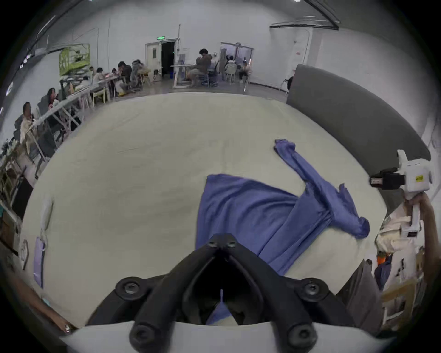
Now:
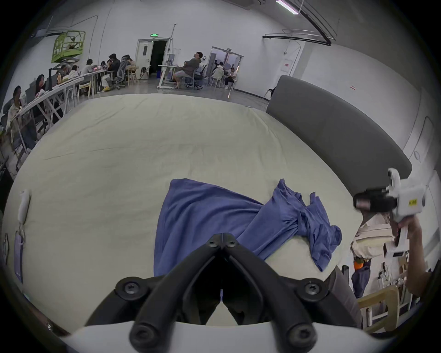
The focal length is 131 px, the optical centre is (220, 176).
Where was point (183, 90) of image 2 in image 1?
[199, 88]
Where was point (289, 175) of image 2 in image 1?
[319, 167]
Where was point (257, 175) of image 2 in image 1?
[289, 167]
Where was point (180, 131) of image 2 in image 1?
[207, 127]
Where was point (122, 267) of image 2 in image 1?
[160, 268]
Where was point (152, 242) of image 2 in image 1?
[193, 240]
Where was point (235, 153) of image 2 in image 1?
[264, 146]
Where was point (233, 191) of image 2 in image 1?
[268, 184]
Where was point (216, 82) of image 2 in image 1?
[231, 77]
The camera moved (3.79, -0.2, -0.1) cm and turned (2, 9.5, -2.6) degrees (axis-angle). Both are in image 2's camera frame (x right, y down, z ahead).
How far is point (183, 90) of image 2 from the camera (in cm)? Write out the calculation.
Same point in image 1: (199, 88)
Lens distortion: too large to triangulate
Estimated depth ≈ 340.8 cm
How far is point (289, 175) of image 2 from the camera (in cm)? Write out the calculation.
Same point in image 1: (319, 167)
Lens distortion: too large to triangulate
Estimated depth ≈ 51.1 cm
